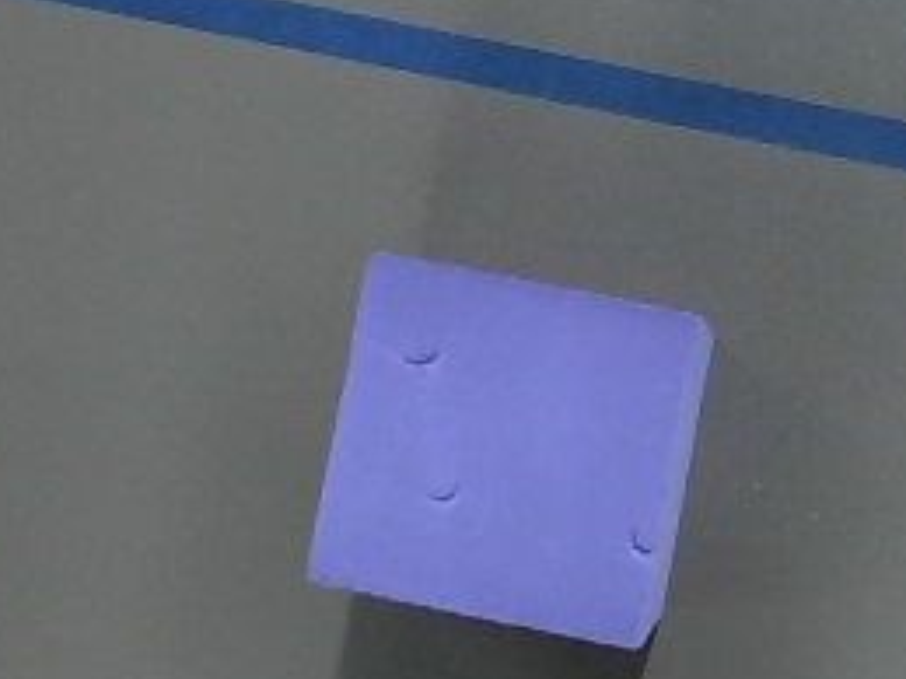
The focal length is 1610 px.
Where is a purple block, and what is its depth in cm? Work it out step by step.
Position in the image: (519, 414)
Edge pixels: (337, 417), (683, 484)
Size in the image = sqrt((683 - 337)**2 + (484 - 417)**2) = 352 px
Physical size ~ 6.3 cm
Depth = focal length * physical size / size in the image = 1610 * 6.3 / 352 = 28.8 cm
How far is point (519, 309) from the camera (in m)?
0.28
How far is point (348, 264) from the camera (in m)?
0.35
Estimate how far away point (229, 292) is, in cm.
35.1
